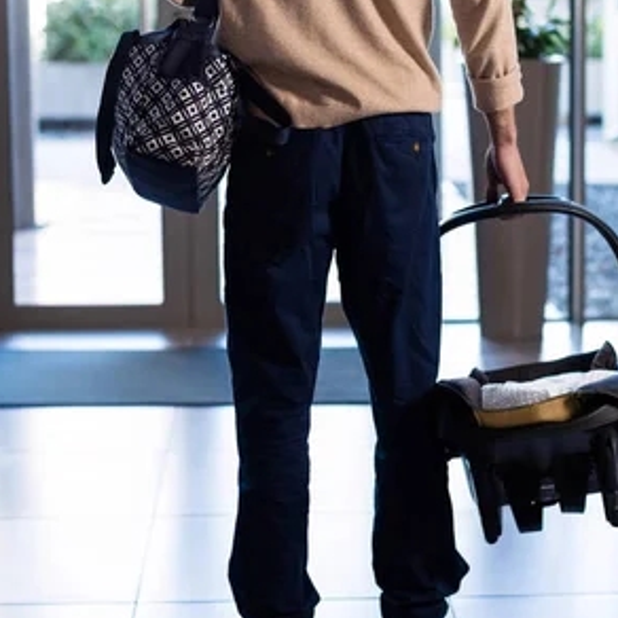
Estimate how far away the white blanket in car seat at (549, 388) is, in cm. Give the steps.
Edge pixels: (481, 391), (616, 372)
True size ≈ 20.0 cm
Apparent size = √((616 - 481)² + (391 - 372)²) = 136 px
Focal length ≈ 1720 px
Distance from the camera = focal length × true size / apparent size = 1720 × 20.0 / 136 = 252.9 cm
